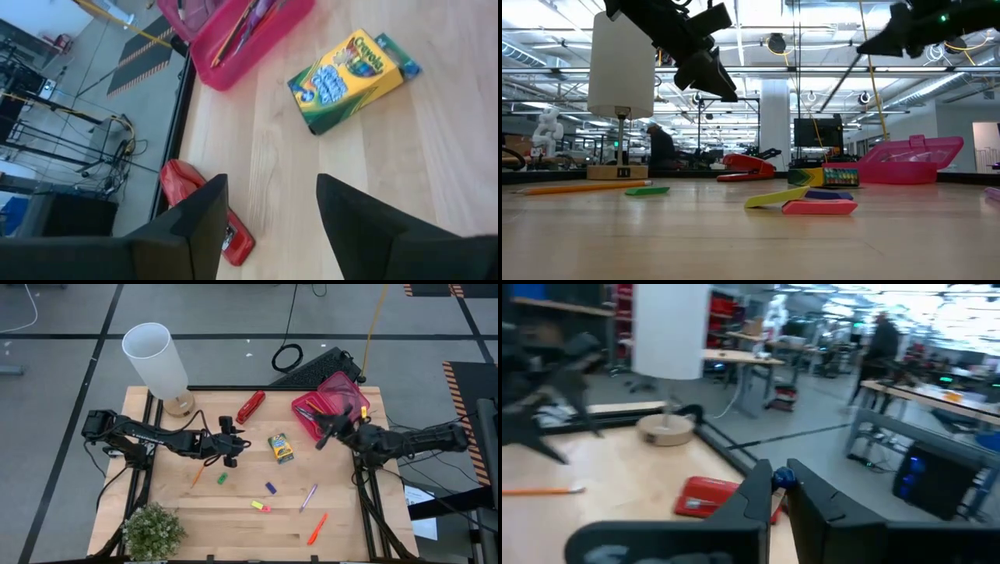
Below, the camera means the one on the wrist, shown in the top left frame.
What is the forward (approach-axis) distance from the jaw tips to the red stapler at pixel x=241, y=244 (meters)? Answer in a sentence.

The gripper's remaining advance to be level with the red stapler at pixel x=241, y=244 is 0.12m.

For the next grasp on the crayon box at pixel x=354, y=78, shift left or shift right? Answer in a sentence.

To grasp the crayon box at pixel x=354, y=78, the jaws have to slide right.

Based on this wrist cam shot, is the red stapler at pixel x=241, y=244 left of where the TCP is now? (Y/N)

Y

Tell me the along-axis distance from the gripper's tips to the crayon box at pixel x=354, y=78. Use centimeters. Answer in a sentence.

Along where the gripper points, the separation between its tips and the crayon box at pixel x=354, y=78 is 15cm.

